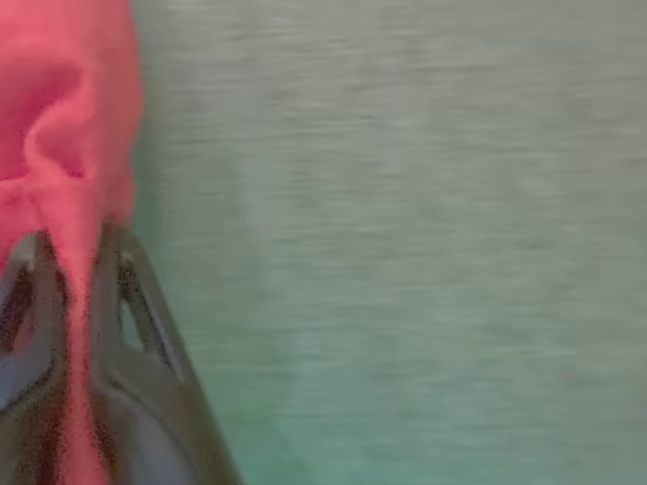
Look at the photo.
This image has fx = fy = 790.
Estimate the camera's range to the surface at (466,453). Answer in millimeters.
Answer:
About 132 millimeters
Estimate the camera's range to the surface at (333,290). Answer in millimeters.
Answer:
About 140 millimeters
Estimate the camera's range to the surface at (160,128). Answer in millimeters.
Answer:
About 148 millimeters
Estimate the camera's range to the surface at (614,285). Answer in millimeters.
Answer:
About 148 millimeters
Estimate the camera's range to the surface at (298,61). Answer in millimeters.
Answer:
About 160 millimeters
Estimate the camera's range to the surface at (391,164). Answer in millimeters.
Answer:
About 152 millimeters
